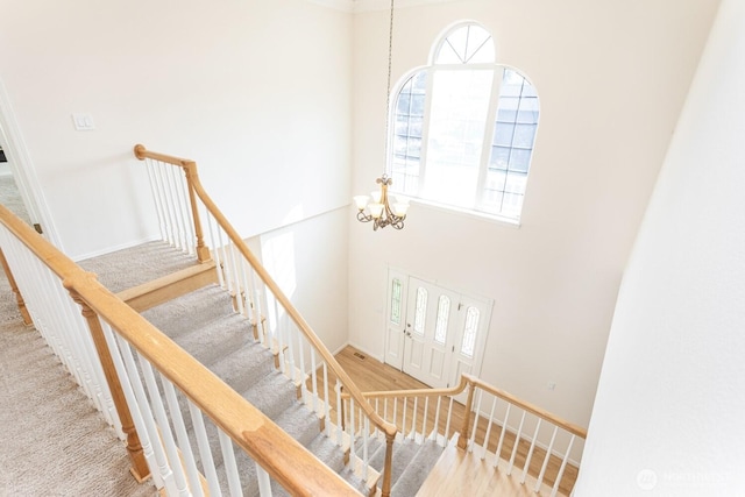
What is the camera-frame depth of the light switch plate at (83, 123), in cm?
290.4
